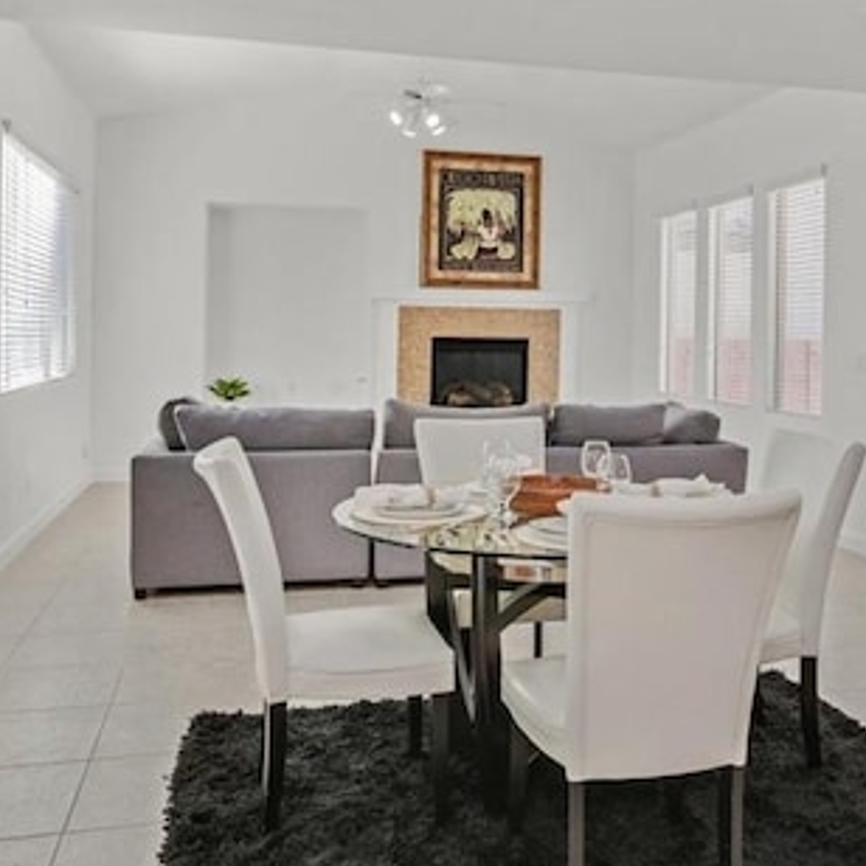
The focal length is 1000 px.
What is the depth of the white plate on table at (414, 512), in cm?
272.7
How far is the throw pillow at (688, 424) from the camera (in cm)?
515.6
